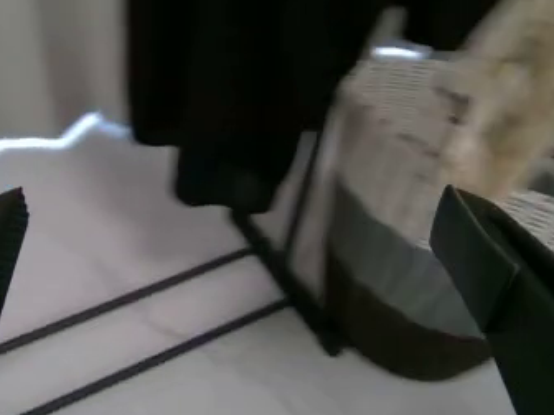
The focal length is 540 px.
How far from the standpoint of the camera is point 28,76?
1.119 meters

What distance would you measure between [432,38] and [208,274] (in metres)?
0.670

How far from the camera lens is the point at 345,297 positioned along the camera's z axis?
3.173 ft

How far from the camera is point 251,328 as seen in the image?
101.6 centimetres

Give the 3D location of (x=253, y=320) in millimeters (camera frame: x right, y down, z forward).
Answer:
(-49, 216, 1027)

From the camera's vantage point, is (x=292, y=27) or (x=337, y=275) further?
(x=337, y=275)

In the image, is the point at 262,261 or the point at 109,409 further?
the point at 262,261

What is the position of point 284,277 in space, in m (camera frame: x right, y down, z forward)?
(0.010, 0.141, 1.088)

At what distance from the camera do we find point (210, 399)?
909 mm

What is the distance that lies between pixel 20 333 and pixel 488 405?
843 mm

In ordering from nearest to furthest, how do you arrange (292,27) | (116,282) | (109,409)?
(292,27) < (109,409) < (116,282)

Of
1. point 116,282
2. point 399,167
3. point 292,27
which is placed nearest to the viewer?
point 292,27

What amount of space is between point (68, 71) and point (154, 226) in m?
0.417

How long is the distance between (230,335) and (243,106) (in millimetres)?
495

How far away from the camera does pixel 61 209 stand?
3.626 ft

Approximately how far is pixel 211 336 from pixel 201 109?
486 mm

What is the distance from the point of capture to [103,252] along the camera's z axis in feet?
3.480

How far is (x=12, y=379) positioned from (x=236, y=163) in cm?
54.2

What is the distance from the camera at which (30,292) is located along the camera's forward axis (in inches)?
37.97

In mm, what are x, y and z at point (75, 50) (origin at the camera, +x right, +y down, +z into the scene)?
(-455, -356, 1155)

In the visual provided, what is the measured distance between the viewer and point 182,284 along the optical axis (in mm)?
1051

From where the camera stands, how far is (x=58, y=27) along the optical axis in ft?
3.577

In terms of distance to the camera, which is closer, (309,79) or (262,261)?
(309,79)
